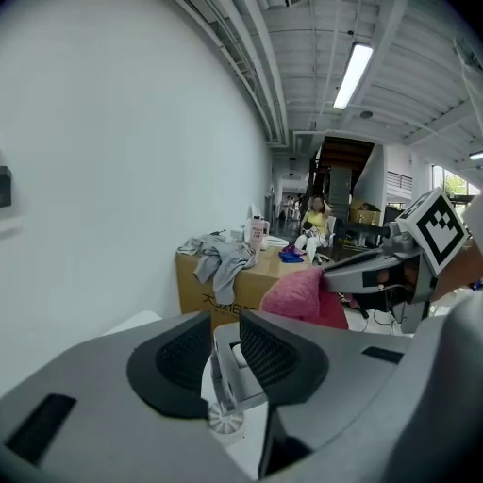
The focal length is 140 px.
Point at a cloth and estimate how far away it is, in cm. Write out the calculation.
Position in the image: (224, 258)
Opposite edges: (198, 281), (243, 243)
Size in the image = √((243 − 198)² + (281 − 243)²) = 59 px
Real size ≈ 29.9 cm
Distance = focal length × real size / size in the image = 140 × 29.9 / 59 = 70.9 cm
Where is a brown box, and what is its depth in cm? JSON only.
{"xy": [253, 282], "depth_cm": 64.1}
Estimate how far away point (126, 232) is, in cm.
51.2
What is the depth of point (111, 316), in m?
0.454
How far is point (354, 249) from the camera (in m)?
2.211
